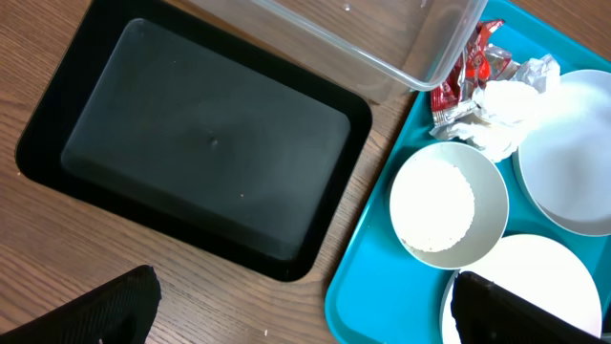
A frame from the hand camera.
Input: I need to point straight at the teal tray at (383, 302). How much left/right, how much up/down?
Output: 0.08 m to the right and 0.20 m down
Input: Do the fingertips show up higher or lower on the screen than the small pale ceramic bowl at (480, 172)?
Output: lower
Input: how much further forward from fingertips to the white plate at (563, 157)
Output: 0.26 m
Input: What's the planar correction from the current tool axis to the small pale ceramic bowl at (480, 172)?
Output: 0.18 m to the right and 0.06 m down
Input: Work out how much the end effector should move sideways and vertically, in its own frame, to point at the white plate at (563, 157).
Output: 0.30 m to the right and 0.07 m down
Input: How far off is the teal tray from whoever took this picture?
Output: 0.33 m
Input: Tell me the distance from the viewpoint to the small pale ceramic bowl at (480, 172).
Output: 0.31 m
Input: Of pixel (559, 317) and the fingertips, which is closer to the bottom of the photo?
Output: pixel (559, 317)
